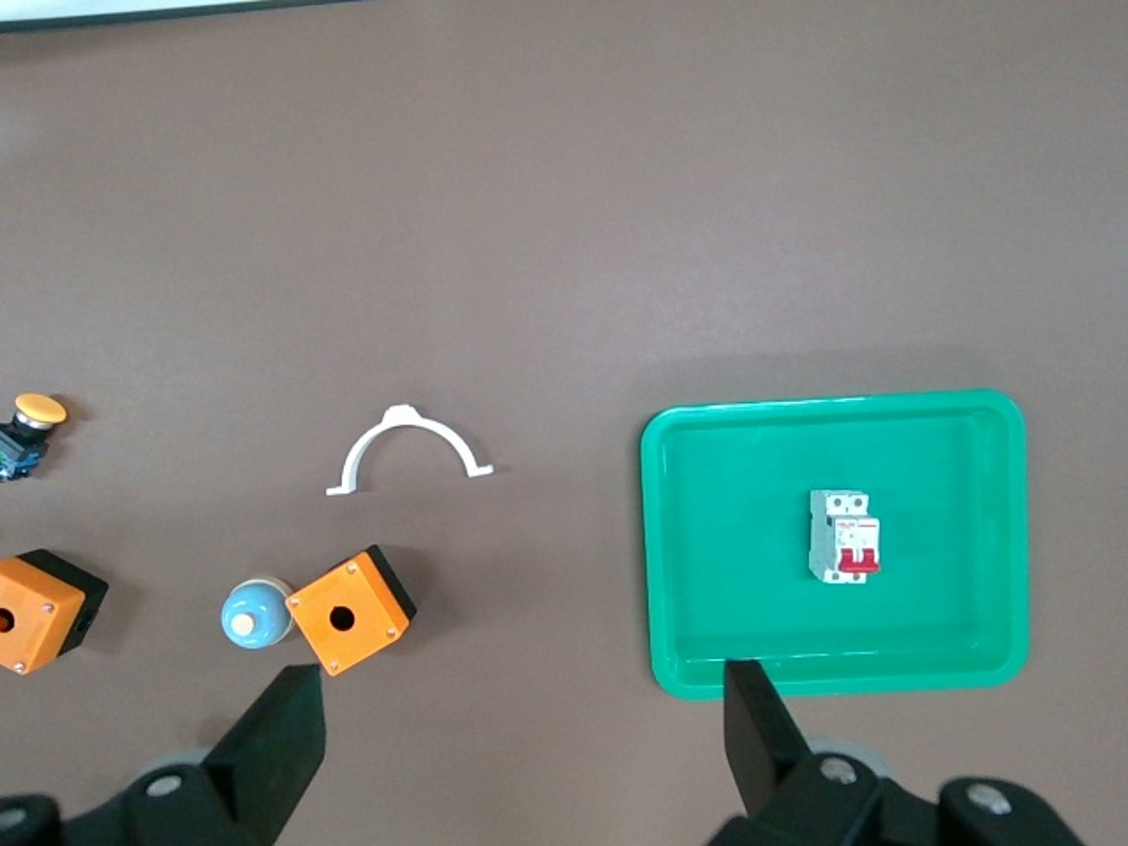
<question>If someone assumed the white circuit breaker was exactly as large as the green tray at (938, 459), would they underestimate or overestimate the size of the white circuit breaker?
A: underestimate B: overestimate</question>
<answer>B</answer>
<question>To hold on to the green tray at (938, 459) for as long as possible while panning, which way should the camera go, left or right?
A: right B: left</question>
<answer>A</answer>
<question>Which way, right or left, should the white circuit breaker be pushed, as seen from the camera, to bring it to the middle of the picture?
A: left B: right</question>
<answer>A</answer>
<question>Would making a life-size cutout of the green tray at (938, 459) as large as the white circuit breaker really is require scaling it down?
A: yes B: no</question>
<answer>A</answer>
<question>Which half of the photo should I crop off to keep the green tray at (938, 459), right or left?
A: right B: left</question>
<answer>B</answer>
